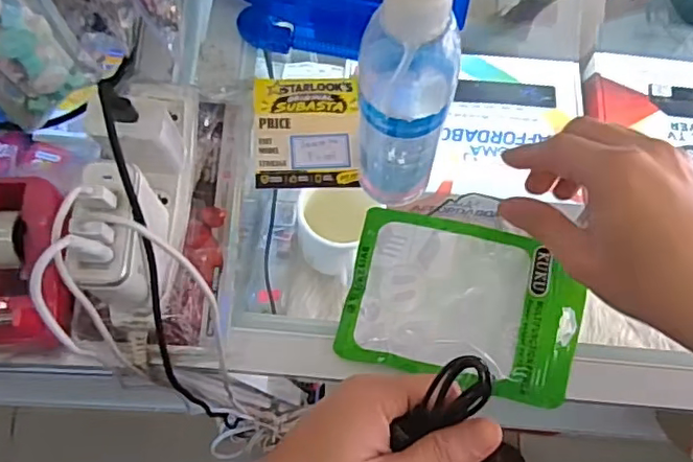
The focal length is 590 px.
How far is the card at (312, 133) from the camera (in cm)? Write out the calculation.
Edge pixels: (306, 78), (306, 188)
Real span ≈ 7.4 cm
Apparent span = 188 − 78 = 110 px
Depth = focal length × real span / apparent span = 590 × 7.4 / 110 = 39.7 cm
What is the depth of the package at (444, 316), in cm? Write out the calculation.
Edge pixels: (352, 277), (580, 333)
Real span ≈ 14.6 cm
Apparent span = √((580 − 352)² + (333 − 277)²) = 235 px
Depth = focal length × real span / apparent span = 590 × 14.6 / 235 = 36.7 cm
